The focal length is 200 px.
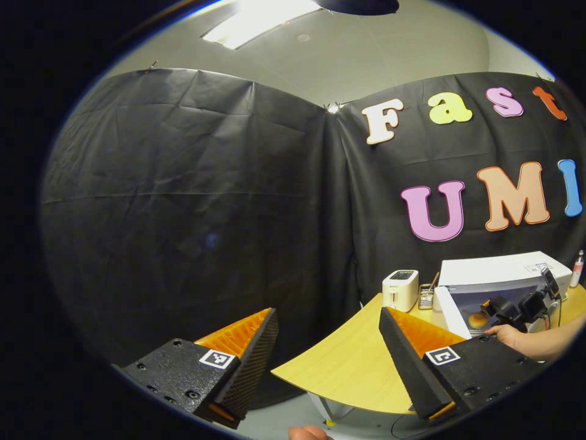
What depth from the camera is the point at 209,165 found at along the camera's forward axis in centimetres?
54.7

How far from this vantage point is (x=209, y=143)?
55.3 cm

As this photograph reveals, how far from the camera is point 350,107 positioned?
102.0 centimetres

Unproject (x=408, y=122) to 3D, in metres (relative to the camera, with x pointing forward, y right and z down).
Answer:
(0.737, 0.549, -0.567)

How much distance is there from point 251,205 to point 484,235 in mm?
880

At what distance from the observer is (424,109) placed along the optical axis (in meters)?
0.660

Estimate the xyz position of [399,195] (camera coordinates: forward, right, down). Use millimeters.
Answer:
(775, 473, -127)

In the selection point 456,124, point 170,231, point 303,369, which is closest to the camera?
point 303,369

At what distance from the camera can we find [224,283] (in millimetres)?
509

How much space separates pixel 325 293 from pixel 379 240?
37.5 centimetres

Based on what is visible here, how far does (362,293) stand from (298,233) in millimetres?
516

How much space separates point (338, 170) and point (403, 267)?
63.2cm

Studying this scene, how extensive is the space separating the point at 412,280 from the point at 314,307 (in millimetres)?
398

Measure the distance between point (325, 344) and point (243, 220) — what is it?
492 mm

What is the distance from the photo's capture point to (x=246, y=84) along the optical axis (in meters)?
0.673

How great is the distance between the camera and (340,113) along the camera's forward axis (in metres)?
1.075

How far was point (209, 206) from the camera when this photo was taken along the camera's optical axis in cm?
52.9

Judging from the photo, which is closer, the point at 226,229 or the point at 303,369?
the point at 303,369

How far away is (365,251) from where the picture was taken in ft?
2.905

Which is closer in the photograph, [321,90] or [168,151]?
[168,151]

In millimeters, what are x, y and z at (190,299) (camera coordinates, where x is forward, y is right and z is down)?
(436, -289, 237)

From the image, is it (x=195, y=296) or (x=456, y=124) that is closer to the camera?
(x=195, y=296)

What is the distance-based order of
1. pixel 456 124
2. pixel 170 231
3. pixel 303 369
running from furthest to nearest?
pixel 456 124 > pixel 170 231 > pixel 303 369
